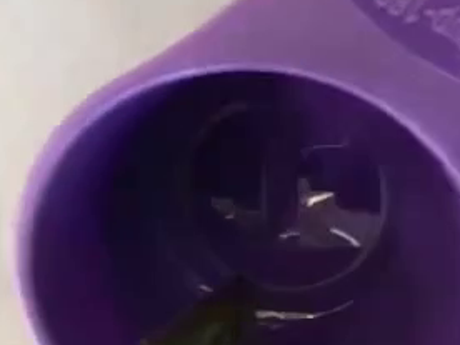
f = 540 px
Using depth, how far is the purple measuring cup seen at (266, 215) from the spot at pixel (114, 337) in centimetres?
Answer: 4.8 cm
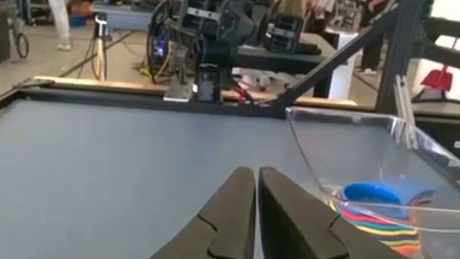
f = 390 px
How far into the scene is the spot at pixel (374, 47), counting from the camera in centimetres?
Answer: 75.8 cm
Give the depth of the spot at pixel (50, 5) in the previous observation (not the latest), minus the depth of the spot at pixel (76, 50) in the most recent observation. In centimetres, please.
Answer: -465.6 cm
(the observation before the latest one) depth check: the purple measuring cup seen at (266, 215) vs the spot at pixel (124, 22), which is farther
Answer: the spot at pixel (124, 22)
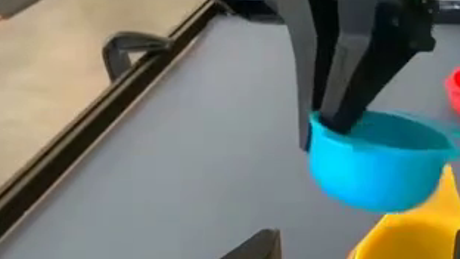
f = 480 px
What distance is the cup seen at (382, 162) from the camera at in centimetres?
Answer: 18.3 cm
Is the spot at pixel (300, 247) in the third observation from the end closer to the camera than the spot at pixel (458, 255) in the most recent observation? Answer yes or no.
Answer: no
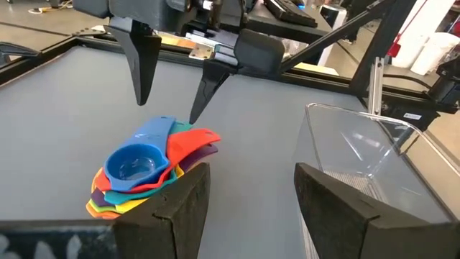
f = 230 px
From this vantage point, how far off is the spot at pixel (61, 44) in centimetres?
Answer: 51.8 cm
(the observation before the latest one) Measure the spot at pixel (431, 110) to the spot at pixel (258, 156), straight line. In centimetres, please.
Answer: 16.4 cm
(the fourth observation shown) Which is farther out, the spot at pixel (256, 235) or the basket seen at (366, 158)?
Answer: the basket seen at (366, 158)
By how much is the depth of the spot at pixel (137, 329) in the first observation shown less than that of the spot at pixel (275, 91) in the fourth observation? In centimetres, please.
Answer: 43.4 cm
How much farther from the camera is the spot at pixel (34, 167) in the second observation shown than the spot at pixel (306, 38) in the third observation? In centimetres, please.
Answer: 26.7 cm
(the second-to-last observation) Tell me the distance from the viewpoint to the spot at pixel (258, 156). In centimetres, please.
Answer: 41.3 cm
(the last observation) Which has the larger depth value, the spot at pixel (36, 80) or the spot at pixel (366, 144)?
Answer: the spot at pixel (36, 80)
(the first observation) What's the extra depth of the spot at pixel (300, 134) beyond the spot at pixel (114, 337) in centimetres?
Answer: 2.5 cm
